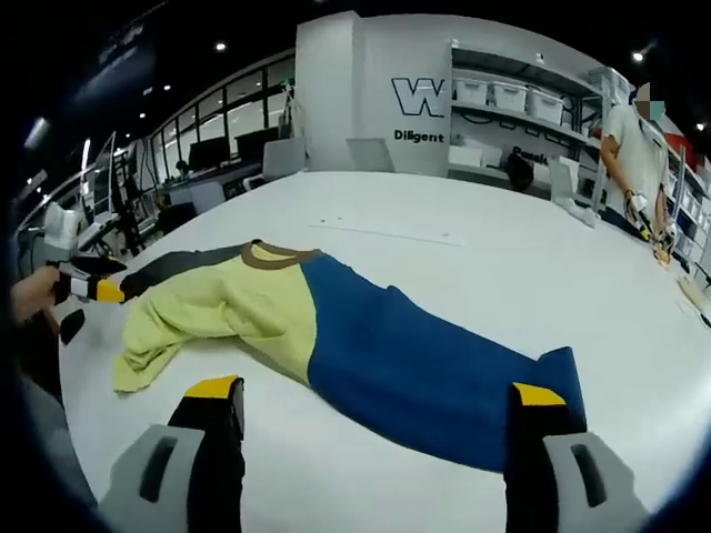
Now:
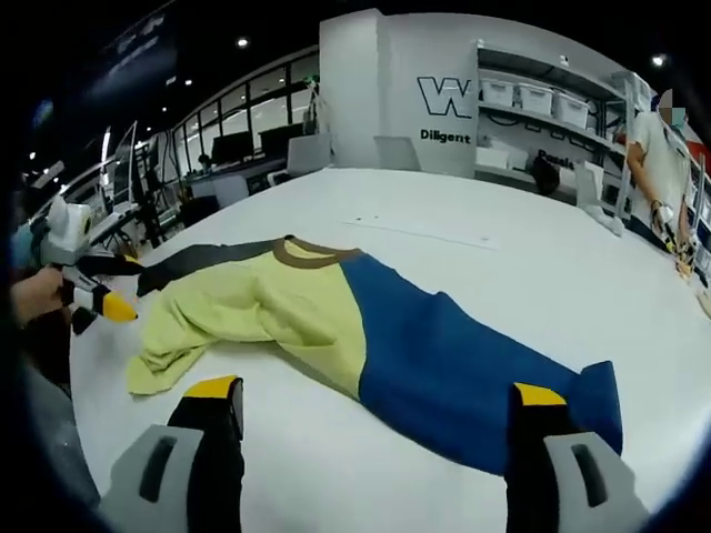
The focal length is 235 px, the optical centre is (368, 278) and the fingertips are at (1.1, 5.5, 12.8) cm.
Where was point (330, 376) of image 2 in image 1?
[281, 364]
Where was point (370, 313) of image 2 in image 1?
[324, 308]
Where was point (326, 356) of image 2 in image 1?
[278, 346]
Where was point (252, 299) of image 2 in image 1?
[218, 298]
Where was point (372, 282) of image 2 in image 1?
[329, 280]
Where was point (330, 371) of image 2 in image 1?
[281, 359]
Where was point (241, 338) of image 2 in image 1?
[209, 333]
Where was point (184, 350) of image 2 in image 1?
[162, 348]
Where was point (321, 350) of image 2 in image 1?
[274, 341]
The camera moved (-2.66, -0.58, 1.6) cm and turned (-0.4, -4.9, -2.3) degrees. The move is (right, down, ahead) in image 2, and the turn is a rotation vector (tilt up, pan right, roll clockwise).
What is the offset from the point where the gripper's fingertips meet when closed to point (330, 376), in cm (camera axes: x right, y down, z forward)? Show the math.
Same point in image 1: (281, 364)
Lens distortion: too large to triangulate
Depth by eye ~ 15.7 cm
Right of the camera ~ -2.7 cm
Down from the camera ~ 7.1 cm
From the fingertips = (right, down, depth) - fingertips = (-2.7, 7.1, 15.7) - (1.1, 5.5, 12.8) = (-3.8, 1.6, 2.9) cm
Between the fingers? no
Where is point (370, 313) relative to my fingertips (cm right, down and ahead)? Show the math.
Same point in image 1: (324, 308)
Lens distortion: small
Without the rotation = (324, 308) rotated by (0.4, 4.9, 2.3) degrees = (343, 305)
Disparity in x = 343 - 370 = -27 px
Pixels from centre = 343 - 368 = -25 px
Depth = (focal length * move right - pixels from centre * move ahead) / disparity = (235 * (-2.66) - (-25) * 1.6) / (-27) = (-625.1 - (-40)) / (-27) = -585.1 / (-27) = 21.7 cm
Right of the camera = (x - centre x) * depth / focal length = (370 - 368) * 21.7 / 235 = 0.2 cm
Down from the camera = (y - centre y) * depth / focal length = (313 - 278) * 21.7 / 235 = 3.2 cm
From the fingertips = (right, down, depth) - fingertips = (0.2, 3.2, 21.7) - (1.1, 5.5, 12.8) = (-0.9, -2.3, 8.9) cm
Between the fingers? no
